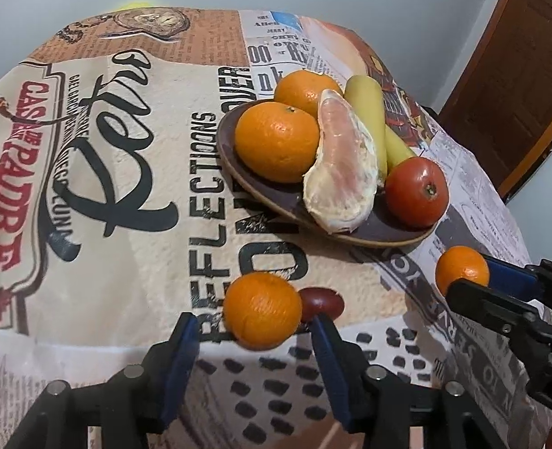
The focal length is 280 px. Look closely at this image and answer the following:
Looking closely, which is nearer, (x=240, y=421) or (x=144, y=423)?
(x=144, y=423)

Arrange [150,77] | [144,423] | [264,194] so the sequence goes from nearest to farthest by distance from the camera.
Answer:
[144,423] → [264,194] → [150,77]

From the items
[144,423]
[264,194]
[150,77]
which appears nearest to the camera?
[144,423]

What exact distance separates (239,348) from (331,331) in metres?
0.051

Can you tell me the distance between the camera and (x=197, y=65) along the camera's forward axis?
0.987ft

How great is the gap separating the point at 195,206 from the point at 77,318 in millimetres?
97

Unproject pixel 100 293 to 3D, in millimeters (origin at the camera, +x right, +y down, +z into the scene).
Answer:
(-93, 35, 122)

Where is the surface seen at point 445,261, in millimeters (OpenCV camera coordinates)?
(92, 18, 128)

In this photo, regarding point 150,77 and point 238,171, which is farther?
point 150,77

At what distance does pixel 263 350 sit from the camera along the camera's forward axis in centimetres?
12.7

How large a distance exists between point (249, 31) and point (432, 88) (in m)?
1.987

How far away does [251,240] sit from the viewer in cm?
16.6

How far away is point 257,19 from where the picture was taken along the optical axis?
1.349 feet

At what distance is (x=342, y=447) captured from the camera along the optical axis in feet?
0.325

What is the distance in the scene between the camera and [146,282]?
0.132 meters

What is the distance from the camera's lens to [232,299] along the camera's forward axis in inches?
4.60

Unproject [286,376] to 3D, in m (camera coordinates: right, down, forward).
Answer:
(0.006, 0.074, 0.120)

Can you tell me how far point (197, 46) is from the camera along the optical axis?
0.326 metres

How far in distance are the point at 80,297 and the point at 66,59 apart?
1.081 ft

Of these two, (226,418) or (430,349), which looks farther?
(430,349)

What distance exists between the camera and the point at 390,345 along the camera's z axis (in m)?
0.141

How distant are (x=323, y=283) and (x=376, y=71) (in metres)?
0.397

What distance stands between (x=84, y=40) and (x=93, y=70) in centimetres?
9.1
